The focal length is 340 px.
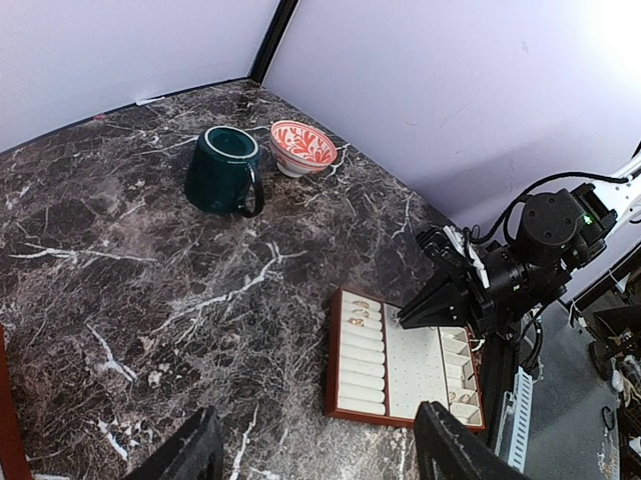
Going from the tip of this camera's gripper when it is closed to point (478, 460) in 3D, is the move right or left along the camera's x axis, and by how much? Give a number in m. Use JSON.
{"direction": "right", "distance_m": 0.033}

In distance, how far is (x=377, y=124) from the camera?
757 mm

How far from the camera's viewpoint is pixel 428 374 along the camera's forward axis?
0.372 meters

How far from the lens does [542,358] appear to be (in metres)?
0.525

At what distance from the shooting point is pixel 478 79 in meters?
0.600

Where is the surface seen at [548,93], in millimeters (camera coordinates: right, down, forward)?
(478, -300, 537)

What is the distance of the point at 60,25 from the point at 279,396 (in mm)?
536

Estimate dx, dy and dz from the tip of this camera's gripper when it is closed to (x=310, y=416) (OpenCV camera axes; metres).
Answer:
(-0.004, 0.118, 0.216)

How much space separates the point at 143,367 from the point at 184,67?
1.876 ft

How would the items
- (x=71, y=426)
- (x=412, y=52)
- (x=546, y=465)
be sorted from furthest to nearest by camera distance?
(x=412, y=52) → (x=546, y=465) → (x=71, y=426)

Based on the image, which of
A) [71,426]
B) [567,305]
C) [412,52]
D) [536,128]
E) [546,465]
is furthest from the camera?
[567,305]

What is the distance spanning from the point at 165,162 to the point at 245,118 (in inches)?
8.88

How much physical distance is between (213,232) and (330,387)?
0.227 m

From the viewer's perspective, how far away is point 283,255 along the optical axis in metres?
0.436

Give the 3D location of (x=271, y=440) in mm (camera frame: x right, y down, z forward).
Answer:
(-37, 182, 277)

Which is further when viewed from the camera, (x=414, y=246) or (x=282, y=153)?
(x=414, y=246)

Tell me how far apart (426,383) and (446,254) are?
0.162 metres

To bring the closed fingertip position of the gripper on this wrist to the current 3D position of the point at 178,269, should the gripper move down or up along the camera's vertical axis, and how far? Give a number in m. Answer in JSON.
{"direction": "up", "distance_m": 0.023}

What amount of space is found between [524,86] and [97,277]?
78.2 cm

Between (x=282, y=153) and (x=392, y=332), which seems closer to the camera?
(x=392, y=332)

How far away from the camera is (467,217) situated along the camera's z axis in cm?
75.2

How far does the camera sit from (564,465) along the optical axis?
1.215ft

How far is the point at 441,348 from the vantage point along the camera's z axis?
0.409 m

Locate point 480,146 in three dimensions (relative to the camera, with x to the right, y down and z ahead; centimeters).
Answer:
(36.3, -20.5, 66.4)

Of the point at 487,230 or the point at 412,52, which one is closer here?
the point at 412,52

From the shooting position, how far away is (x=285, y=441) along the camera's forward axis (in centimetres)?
28.2

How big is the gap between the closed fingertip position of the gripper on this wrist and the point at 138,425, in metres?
0.230
